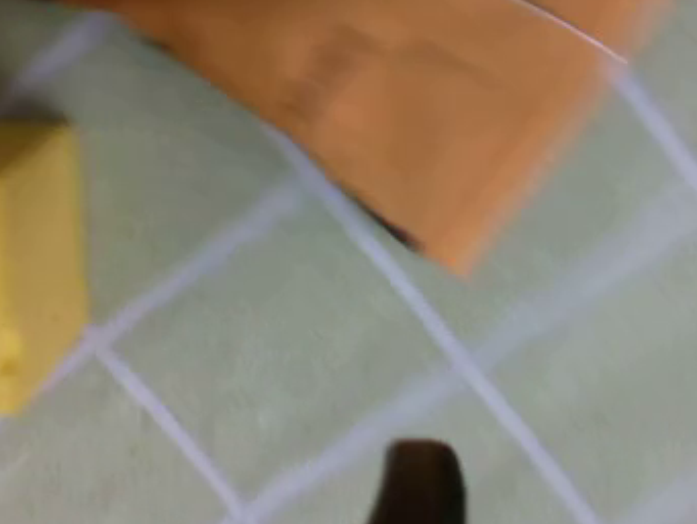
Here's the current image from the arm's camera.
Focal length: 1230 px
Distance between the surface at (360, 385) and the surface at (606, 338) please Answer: Around 4.5 cm
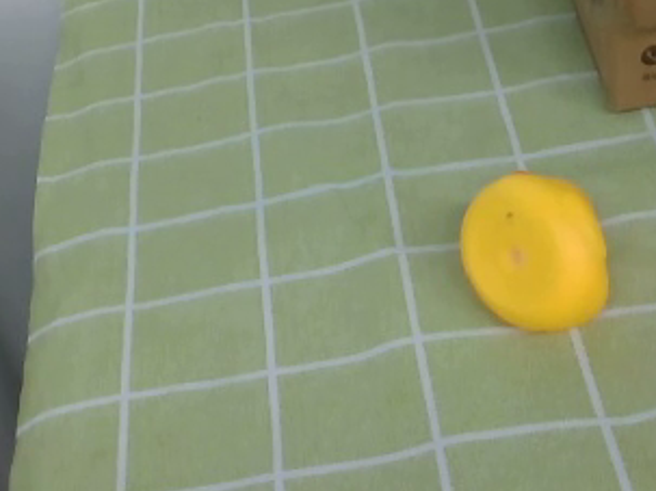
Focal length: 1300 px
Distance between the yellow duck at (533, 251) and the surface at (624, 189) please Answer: Around 7.2 cm
